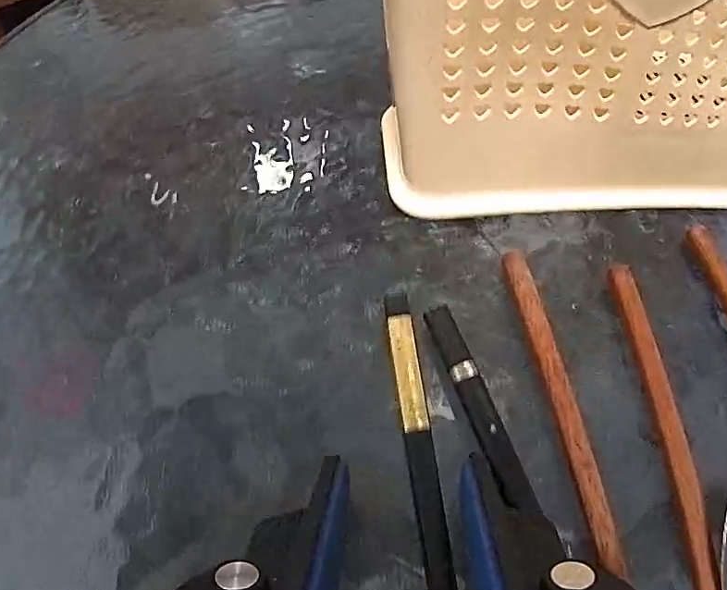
1. i need the depth for the spot at x=252, y=179
In millimeters, please. A rough figure will do. Leave out the unit.
199
2. The upright cream utensil holder at x=596, y=7 to the spot at x=64, y=580, how far? In millimeters, please. A rough figure will do. Leave out the unit.
198
3. Next: the spot at x=113, y=364 or the spot at x=64, y=580, which is closer to the camera?
spot at x=64, y=580
4. Is the upright cream utensil holder at x=596, y=7 less than 200 millimetres away from where the picture was taken? Write 1 for yes and 0 for no.
1
5. Is the spot at x=62, y=77 nearer the camera than the spot at x=494, y=96, or is it the reverse?
spot at x=494, y=96
6. Range to the spot at x=338, y=192? In millimeters, please. A rough figure will do. Leave out the unit.
191
7. Guess how far the spot at x=252, y=436 is from the lens. In millimeters, please. A rough figure will do. Leave out the unit.
140
